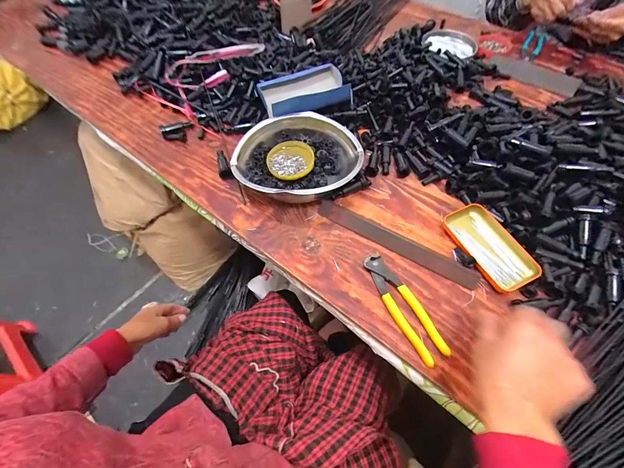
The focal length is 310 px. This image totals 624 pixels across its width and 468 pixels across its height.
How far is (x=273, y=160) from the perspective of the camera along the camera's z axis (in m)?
0.562

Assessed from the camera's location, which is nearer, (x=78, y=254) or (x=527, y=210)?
(x=527, y=210)

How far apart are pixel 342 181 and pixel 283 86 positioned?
0.902 feet

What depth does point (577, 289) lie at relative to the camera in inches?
17.25

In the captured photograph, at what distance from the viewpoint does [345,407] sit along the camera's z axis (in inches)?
21.66

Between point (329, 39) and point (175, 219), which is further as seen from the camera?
point (175, 219)

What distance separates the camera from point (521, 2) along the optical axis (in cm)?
91.2

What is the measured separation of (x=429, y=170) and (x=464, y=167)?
0.060m

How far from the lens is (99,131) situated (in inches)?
26.50

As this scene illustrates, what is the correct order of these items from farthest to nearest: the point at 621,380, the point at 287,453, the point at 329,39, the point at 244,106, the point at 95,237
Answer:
the point at 95,237
the point at 329,39
the point at 244,106
the point at 287,453
the point at 621,380

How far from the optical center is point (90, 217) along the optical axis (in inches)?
66.37

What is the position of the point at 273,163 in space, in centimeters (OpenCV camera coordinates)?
(-6.9, -12.7, 55.7)

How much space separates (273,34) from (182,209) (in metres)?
0.568

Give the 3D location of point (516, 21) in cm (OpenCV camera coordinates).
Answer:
(62.6, -65.1, 94.1)

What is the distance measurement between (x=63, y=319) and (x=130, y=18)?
1.203 meters

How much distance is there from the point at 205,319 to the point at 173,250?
0.303 meters

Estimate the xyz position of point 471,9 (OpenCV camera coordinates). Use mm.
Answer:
(1006, -1418, 1938)

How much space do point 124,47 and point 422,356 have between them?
99.1cm

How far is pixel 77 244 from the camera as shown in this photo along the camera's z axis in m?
1.596

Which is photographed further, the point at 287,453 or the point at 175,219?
the point at 175,219

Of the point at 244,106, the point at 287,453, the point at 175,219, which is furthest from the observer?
the point at 175,219

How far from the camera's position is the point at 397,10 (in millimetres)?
997

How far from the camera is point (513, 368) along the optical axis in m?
0.284
